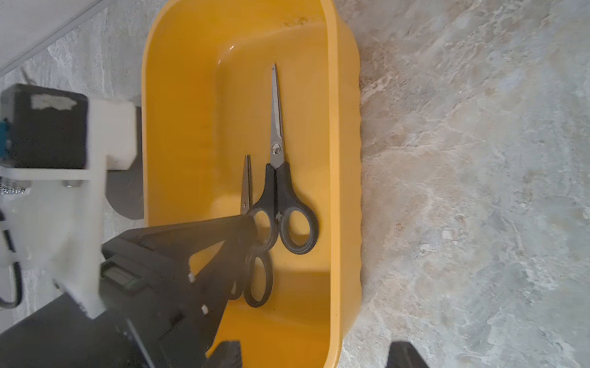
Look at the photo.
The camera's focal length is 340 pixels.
I want to know how far point (288, 70) is from the camera. (in centimeters) approx. 26.5 cm
I want to know how far point (471, 86) is from the camera. (in centimeters) approx. 19.9 cm
I want to know how far point (410, 185) is from the camera. (in centimeters) approx. 22.4 cm
I want to know how far point (195, 1) is from the camera. (in centimeters) approx. 24.7 cm
I want to know how far point (456, 50) is from the camera. (in centimeters) approx. 20.1 cm
I want to know how far point (365, 20) is from the camera. (in centimeters) approx. 23.2 cm
Distance of point (421, 7) from the lens? (in centimeters) approx. 21.1 cm
